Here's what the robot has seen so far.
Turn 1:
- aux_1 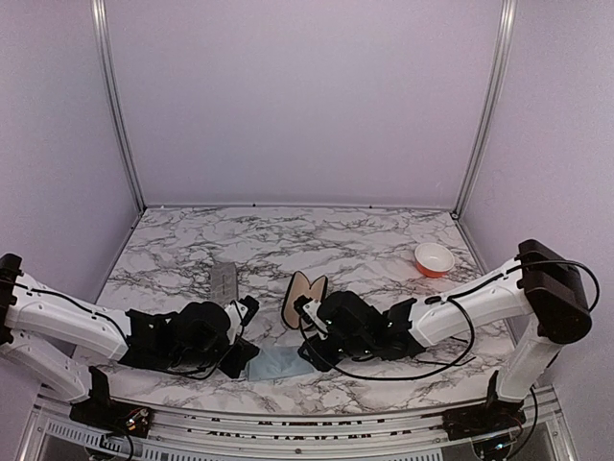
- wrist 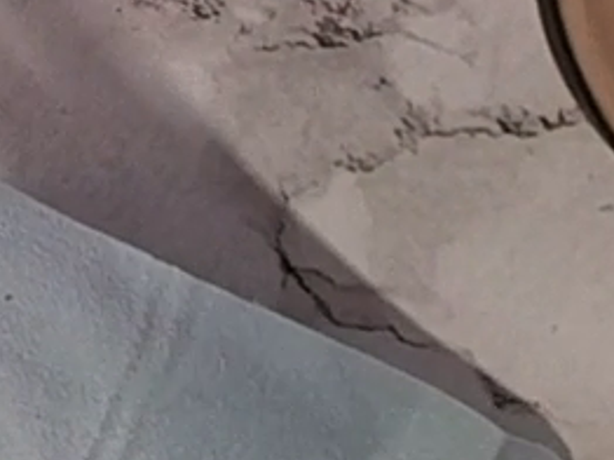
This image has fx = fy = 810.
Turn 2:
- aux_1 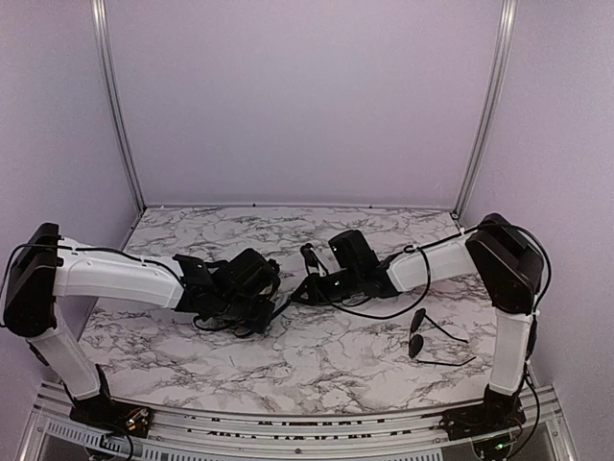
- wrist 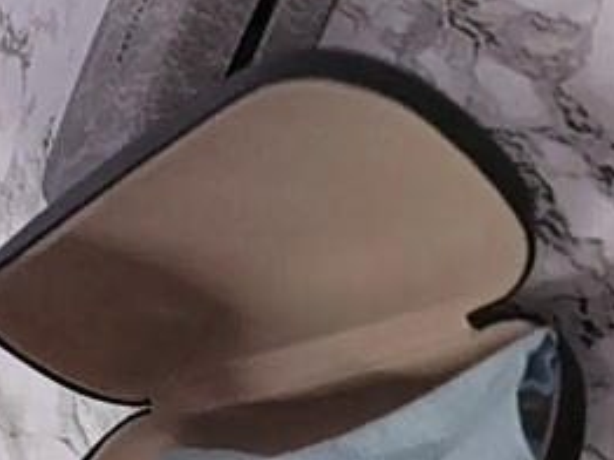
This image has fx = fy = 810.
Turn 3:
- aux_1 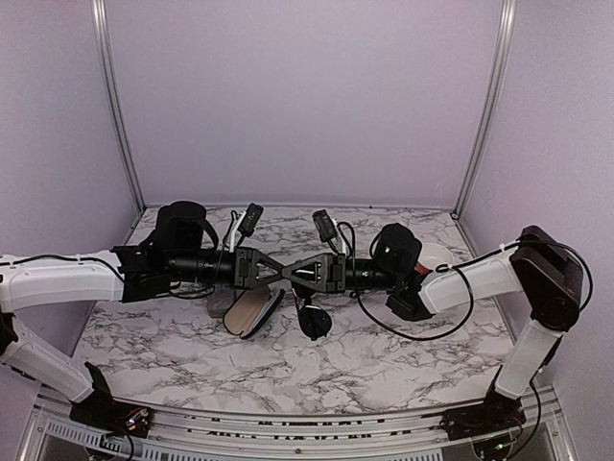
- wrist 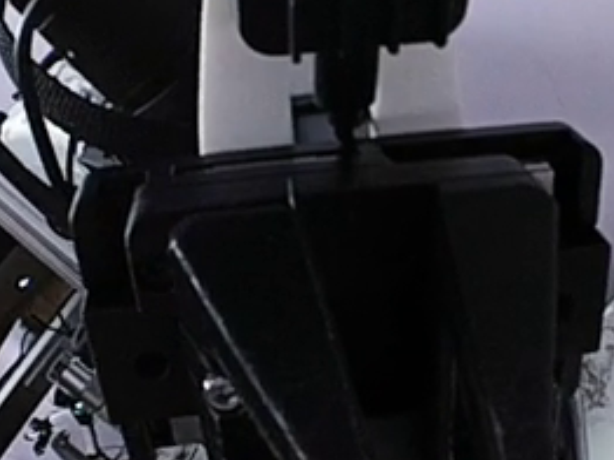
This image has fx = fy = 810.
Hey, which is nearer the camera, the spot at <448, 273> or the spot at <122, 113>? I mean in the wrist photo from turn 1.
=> the spot at <448, 273>
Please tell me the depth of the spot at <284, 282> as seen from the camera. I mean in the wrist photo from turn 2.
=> approx. 15.9 centimetres
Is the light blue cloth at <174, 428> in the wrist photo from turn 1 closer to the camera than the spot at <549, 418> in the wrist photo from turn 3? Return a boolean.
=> false
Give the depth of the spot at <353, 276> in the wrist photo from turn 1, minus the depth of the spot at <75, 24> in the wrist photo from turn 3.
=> -5.2 centimetres
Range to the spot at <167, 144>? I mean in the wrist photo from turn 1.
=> approx. 16.0 centimetres
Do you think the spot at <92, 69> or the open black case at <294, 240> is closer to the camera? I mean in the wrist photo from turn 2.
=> the open black case at <294, 240>
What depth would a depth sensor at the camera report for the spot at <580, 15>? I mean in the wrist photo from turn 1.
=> approx. 9.4 centimetres
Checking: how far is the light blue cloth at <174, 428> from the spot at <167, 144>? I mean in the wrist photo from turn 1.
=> approx. 5.8 centimetres
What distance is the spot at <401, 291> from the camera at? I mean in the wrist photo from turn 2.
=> approx. 14.9 centimetres
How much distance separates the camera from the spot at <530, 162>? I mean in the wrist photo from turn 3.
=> approx. 15.4 centimetres
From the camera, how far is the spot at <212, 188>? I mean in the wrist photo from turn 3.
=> approx. 13.8 centimetres
